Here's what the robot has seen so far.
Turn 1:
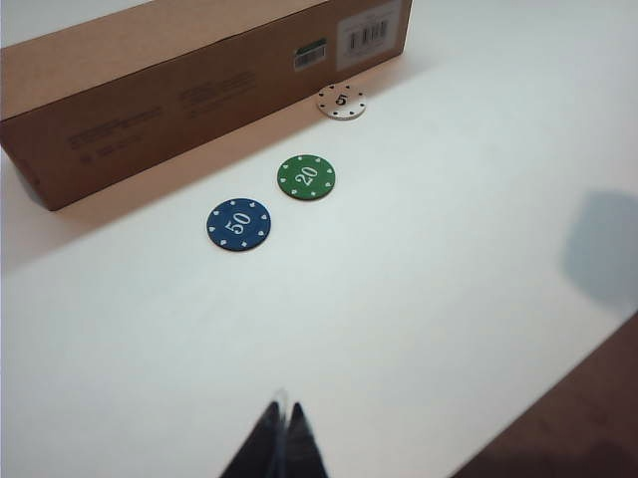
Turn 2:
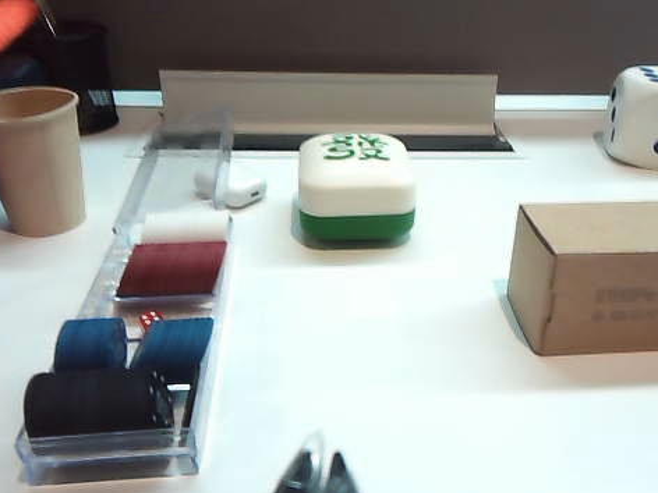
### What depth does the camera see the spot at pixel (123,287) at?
The depth is 384mm.

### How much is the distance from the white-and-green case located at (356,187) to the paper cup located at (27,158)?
Roughly 225mm in a straight line.

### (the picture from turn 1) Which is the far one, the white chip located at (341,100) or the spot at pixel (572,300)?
The white chip located at (341,100) is further away.

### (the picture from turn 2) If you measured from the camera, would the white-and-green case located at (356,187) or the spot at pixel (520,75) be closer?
Looks like the white-and-green case located at (356,187).

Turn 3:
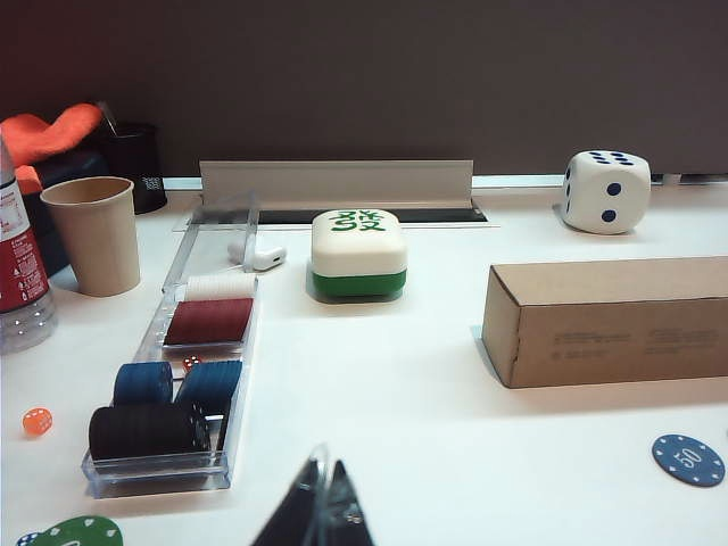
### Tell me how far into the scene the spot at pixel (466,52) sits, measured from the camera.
Looks like 666mm.

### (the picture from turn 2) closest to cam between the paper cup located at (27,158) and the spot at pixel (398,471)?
The spot at pixel (398,471) is closer.

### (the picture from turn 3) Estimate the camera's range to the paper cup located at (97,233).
Around 442mm.

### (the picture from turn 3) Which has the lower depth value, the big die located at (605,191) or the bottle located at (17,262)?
The nearer one is the bottle.

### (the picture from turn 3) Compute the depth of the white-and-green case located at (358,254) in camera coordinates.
445mm, roughly.

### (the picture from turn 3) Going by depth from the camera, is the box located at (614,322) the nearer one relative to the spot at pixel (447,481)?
no

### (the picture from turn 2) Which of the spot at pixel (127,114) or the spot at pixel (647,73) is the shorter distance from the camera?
Should be the spot at pixel (647,73).

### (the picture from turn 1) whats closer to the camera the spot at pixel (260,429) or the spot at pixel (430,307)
That would be the spot at pixel (260,429).

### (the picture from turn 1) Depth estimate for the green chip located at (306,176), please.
Approximately 297mm.

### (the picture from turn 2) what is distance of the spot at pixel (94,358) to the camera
Roughly 311mm from the viewpoint.

